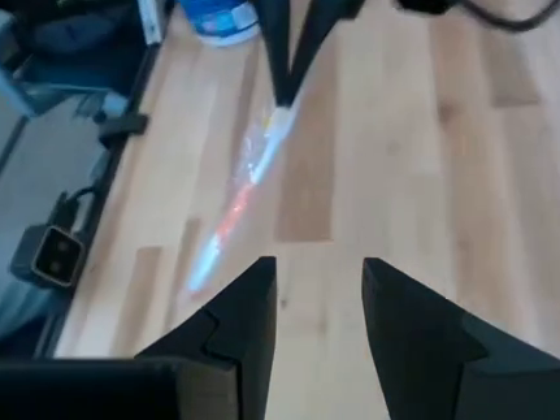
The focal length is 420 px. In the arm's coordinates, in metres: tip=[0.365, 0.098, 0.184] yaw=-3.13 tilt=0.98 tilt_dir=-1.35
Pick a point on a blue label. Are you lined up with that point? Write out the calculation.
Blue label: at (220, 13)
Where the gripper would land if lowered vertically: (386, 395)
Error right in the picture ~ -0.123 m
Error up in the picture ~ 0.380 m
Picture right, in the arm's axes = (cos(yaw), sin(yaw)) = (cos(-3.13), sin(-3.13)) = (-1.000, -0.012)
Picture up, in the arm's axes = (-sin(yaw), cos(yaw)) = (0.012, -1.000)
Move = error right * picture right + error up * picture up = -0.123 * (-1.000, -0.012) + 0.380 * (0.012, -1.000) = (0.128, -0.379) m
Target = tip + move = (0.365, 0.098) + (0.128, -0.379) = (0.493, -0.281) m
Length of the move = sqrt(0.128**2 + (-0.379)**2) = 0.400 m
Lined up (within 0.02 m)? 0.400 >= 0.02, so no
